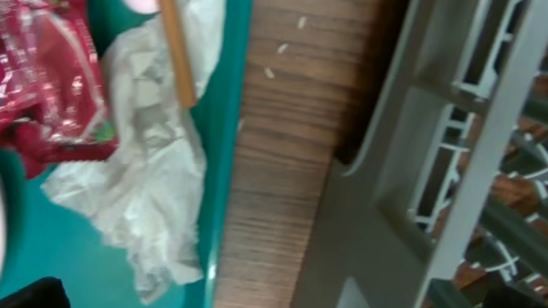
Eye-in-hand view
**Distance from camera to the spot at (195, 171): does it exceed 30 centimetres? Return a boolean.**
False

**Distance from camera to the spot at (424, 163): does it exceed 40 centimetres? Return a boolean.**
False

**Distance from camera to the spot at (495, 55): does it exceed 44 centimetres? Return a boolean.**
False

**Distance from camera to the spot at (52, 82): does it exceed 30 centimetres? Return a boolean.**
False

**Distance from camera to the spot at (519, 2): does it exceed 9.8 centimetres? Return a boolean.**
True

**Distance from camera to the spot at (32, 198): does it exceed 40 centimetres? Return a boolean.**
False

